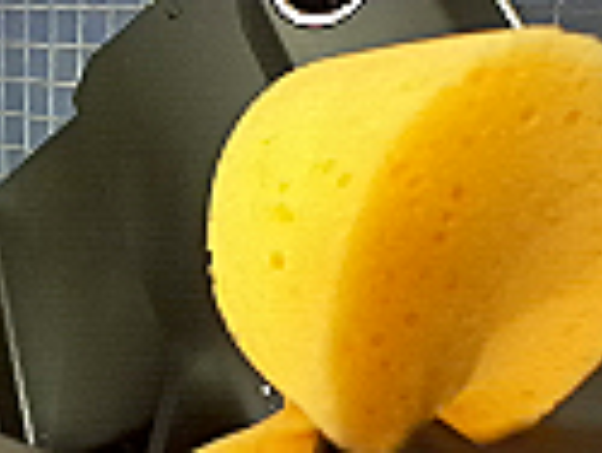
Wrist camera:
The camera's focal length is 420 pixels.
**Tell me the depth offset from the spot at pixel (x=156, y=103) to the spot at pixel (x=151, y=402). Give it in m.**
0.048 m

**does the spot at pixel (x=2, y=89) sit further than 0.28 m away from the lens**
Yep

**the spot at pixel (x=185, y=397) or the spot at pixel (x=286, y=21) nearer to camera**
The spot at pixel (x=286, y=21)

**What's the camera's distance to the spot at pixel (x=180, y=407) in m?**
0.228 m

**What depth would a depth sensor at the camera report for the spot at pixel (x=16, y=291) in m?**
0.348 m

